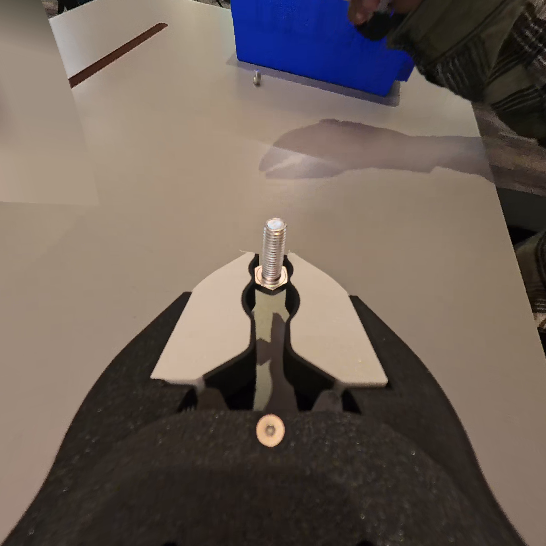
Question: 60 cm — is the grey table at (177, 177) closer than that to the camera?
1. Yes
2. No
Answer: 1. Yes

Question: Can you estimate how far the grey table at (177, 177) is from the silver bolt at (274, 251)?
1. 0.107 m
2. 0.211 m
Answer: 2. 0.211 m

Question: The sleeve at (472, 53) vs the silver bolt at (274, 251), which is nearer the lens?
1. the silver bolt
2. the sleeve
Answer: 1. the silver bolt

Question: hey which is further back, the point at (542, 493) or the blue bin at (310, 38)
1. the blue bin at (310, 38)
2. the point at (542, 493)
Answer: 1. the blue bin at (310, 38)

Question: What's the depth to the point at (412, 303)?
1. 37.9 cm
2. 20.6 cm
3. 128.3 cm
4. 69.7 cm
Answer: 2. 20.6 cm

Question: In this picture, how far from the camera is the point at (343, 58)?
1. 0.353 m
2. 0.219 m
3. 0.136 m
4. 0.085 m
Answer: 1. 0.353 m

